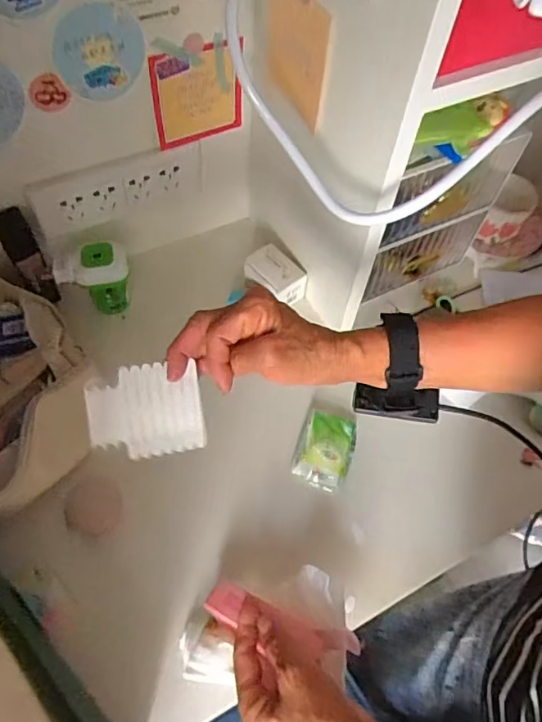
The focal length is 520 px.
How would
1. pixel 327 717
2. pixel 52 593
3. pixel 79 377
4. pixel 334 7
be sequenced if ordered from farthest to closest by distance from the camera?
pixel 79 377 → pixel 52 593 → pixel 334 7 → pixel 327 717

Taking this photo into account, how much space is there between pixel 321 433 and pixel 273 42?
1.232ft

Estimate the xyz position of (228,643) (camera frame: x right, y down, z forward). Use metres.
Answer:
(-0.034, 0.221, 0.410)

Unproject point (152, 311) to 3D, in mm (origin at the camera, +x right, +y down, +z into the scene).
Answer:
(-154, -65, 684)

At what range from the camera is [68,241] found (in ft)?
1.91

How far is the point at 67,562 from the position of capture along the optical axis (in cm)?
49.7

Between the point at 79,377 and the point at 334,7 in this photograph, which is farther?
the point at 79,377

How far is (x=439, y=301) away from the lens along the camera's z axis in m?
0.66

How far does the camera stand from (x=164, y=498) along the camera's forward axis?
56.9 centimetres

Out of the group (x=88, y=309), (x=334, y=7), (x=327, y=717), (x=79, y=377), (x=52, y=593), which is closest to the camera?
(x=327, y=717)

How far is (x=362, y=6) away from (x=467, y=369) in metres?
0.26

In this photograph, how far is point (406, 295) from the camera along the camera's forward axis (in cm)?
66.4

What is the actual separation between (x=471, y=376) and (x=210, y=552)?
0.34 metres

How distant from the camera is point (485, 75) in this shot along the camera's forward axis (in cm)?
37.9

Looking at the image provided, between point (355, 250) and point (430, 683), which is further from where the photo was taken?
point (430, 683)

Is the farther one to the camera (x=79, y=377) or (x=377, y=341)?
(x=79, y=377)

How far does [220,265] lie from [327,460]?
30.5 centimetres

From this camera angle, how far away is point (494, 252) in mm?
702

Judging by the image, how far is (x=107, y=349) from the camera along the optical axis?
2.195ft

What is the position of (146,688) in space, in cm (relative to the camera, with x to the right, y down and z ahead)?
(-10.9, 28.6, 45.6)

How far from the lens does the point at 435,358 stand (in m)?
0.38

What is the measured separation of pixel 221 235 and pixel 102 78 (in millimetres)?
247

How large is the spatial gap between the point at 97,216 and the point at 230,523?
373 mm
